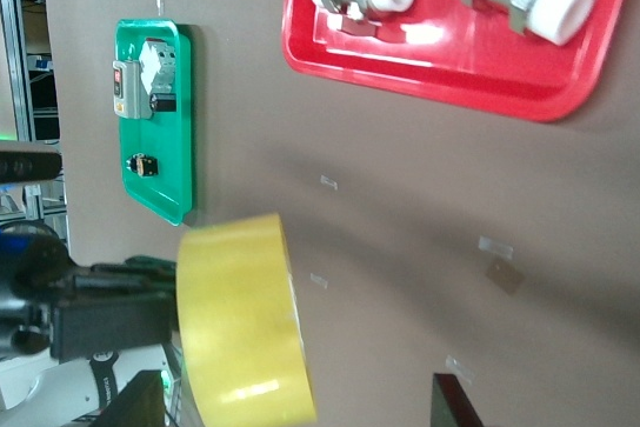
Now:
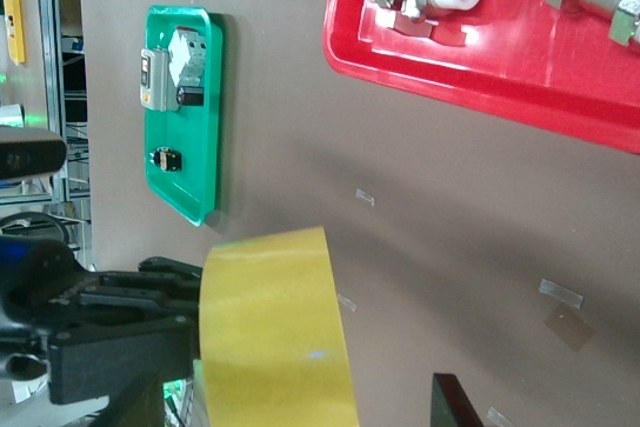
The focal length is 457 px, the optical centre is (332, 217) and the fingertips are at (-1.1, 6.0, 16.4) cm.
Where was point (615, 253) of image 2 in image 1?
[534, 208]
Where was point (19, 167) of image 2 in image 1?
[23, 173]
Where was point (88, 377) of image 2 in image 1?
[84, 338]
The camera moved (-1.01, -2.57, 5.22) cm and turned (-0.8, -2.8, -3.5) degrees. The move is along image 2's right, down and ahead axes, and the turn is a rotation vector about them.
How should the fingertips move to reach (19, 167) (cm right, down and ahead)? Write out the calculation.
Match in image 1: (23, 173)
Lens distortion: small
With the camera's turn undone = (23, 173) rotated by (0.8, 2.8, 3.5) degrees = (57, 150)
Disparity in x = 57 - 19 = 38 px
Pixels from centre = 57 - 332 = -275 px
Depth = (focal length · move right - pixels from centre · move ahead) / disparity = (457 · (-1.01) - (-275) · 5.22) / 38 = (-461.57 - (-1435.5)) / 38 = 973.93 / 38 = 25.6 cm
Right of the camera ≈ -17.7 cm
Down from the camera ≈ -2.8 cm
Offset = (right, down, depth) - fingertips = (-17.7, -2.8, 25.6) - (-1.1, 6.0, 16.4) = (-16.6, -8.8, 9.2) cm
Is that point where the fingertips would close? no
